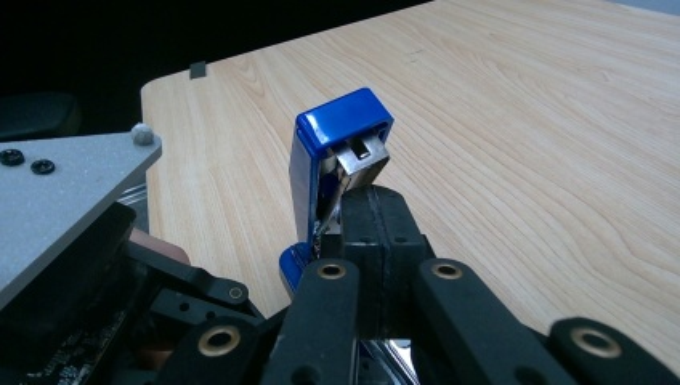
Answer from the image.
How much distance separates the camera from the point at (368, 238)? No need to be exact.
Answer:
around 8 cm
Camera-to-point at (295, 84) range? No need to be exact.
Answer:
around 39 cm
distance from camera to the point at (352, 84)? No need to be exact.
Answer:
around 37 cm
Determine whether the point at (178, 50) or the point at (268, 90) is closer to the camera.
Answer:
the point at (268, 90)
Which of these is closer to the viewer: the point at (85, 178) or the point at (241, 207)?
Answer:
the point at (85, 178)
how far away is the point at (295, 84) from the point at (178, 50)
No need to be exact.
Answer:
around 73 cm
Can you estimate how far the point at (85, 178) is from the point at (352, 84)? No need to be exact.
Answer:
around 32 cm
